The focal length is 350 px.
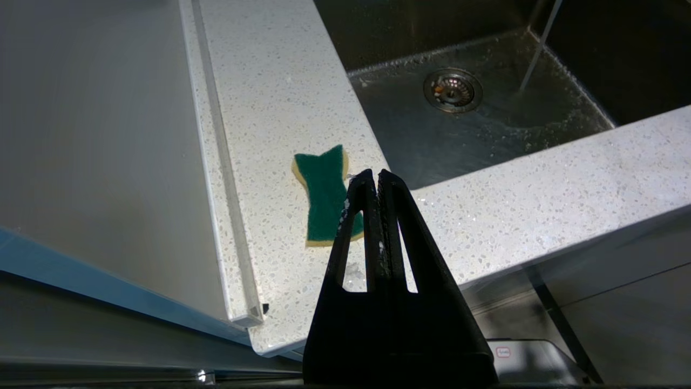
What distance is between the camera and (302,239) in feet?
1.06

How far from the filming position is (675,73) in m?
0.55

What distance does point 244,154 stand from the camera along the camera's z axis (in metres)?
0.36

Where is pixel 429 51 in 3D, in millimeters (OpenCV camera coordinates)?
(176, -316, 749)

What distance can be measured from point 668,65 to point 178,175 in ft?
2.37

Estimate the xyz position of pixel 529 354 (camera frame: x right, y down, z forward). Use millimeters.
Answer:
(466, 393, 890)

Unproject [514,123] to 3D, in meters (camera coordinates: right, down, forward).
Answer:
(0.320, -0.144, 0.668)

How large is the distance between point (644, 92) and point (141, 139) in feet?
2.46

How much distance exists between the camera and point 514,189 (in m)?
0.34

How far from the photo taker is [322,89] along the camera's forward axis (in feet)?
1.32

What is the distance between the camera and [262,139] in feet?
1.22

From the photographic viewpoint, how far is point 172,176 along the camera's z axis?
0.28 metres

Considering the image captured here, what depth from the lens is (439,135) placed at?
661mm

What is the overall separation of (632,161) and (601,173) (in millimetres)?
41

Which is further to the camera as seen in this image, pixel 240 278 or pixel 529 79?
pixel 529 79

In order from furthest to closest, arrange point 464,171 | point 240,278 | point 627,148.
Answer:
point 464,171
point 627,148
point 240,278

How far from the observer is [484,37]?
0.76 meters

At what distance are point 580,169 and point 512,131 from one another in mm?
331

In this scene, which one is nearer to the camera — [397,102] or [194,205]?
[194,205]

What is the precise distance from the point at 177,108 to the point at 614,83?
2.369 ft

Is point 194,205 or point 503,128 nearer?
point 194,205

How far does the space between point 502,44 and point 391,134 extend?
346 millimetres

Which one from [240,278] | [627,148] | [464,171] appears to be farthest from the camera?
[464,171]
